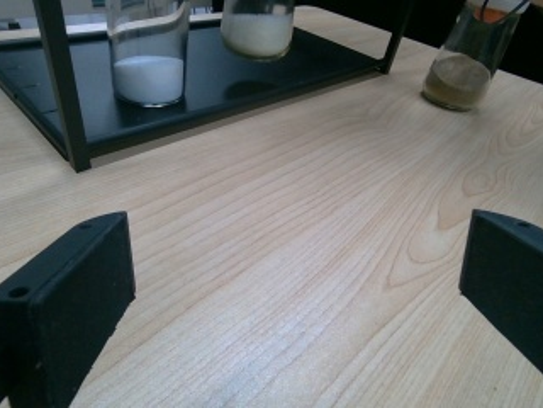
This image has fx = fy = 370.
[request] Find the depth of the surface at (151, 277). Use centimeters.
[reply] around 17 cm
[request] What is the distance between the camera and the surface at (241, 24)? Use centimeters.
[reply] around 33 cm
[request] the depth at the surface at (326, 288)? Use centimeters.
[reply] around 19 cm
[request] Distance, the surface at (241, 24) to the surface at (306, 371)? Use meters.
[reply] around 0.29 m
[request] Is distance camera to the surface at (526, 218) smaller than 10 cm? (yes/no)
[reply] no
